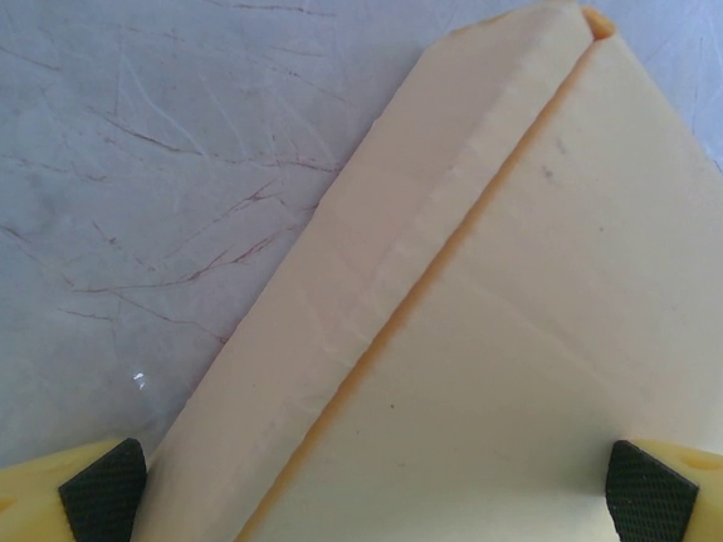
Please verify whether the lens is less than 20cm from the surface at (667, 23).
Yep.

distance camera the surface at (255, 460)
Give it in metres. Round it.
0.06m.

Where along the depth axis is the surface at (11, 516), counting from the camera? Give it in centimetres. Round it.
6cm.

